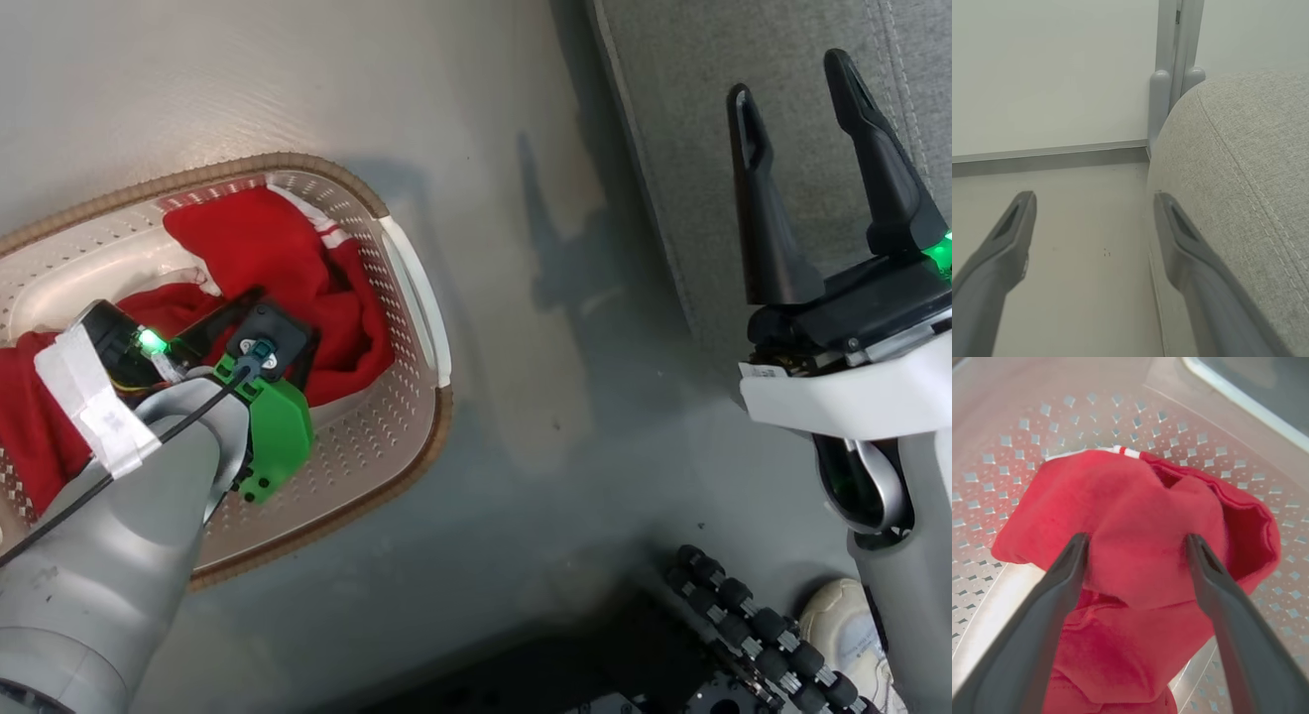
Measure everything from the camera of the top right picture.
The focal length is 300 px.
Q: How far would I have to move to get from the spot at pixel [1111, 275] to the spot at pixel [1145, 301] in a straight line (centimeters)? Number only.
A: 6.7
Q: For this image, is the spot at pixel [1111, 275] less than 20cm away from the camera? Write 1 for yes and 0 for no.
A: 0
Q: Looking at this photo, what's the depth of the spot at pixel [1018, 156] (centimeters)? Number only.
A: 64.8
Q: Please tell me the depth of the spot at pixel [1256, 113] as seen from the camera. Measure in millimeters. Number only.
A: 247
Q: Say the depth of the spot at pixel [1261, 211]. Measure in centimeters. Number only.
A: 18.9
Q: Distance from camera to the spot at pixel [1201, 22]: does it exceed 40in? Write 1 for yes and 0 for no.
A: 0
